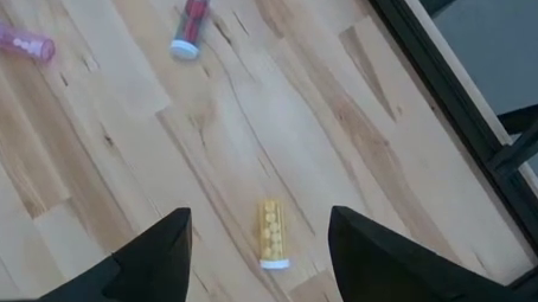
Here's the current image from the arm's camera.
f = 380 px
Which piece, right or left, would the white cap at (x=185, y=50) land in if the picture were sliced top to bottom at a point between the pink bottle at (x=0, y=36) and the white cap at (x=185, y=50)? right
Would a person facing the camera see the white cap at (x=185, y=50) to the right of the pink bottle at (x=0, y=36)? no
